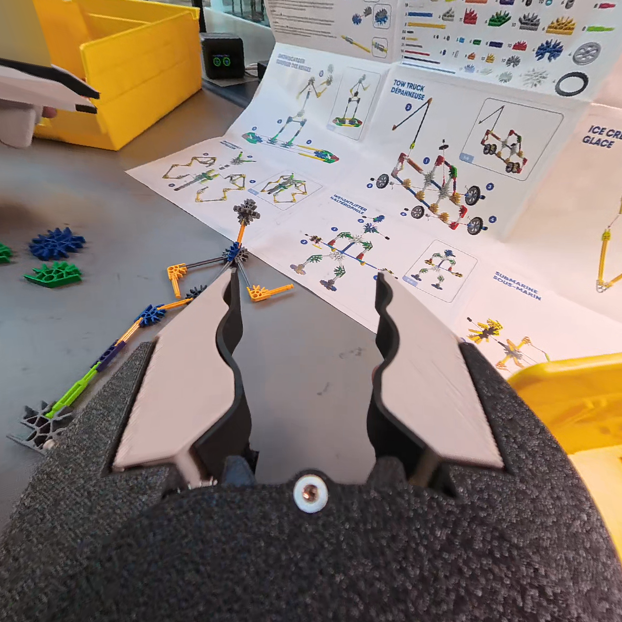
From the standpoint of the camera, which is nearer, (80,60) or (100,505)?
(100,505)

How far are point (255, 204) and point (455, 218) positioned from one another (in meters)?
0.209

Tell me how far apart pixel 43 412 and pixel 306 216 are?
0.254m

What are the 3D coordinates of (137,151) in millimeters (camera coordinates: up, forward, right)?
(201, 364, -214)

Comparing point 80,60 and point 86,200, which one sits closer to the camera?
point 86,200

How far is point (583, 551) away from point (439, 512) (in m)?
0.024

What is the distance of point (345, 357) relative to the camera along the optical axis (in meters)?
0.208

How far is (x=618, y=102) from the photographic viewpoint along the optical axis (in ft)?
0.694

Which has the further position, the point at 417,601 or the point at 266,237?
the point at 266,237

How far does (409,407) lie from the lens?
72 millimetres

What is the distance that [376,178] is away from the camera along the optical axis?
0.339 metres

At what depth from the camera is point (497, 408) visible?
0.237 ft

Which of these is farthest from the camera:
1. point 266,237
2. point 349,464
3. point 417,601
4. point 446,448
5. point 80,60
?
point 80,60

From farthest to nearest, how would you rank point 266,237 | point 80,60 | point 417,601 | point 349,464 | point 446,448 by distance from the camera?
point 80,60 → point 266,237 → point 349,464 → point 446,448 → point 417,601

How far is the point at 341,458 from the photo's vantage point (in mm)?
168

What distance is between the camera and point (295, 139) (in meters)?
0.380

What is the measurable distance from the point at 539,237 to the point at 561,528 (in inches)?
11.67

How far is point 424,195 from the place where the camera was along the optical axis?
1.045 feet

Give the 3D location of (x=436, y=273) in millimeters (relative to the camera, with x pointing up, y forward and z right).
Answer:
(36, 268, 115)

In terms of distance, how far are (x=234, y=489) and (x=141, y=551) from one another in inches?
0.59

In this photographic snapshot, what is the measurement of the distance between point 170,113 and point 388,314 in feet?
1.687

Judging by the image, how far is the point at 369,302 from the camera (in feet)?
0.791

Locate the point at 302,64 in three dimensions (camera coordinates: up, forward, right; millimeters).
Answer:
(315, 368, -9)
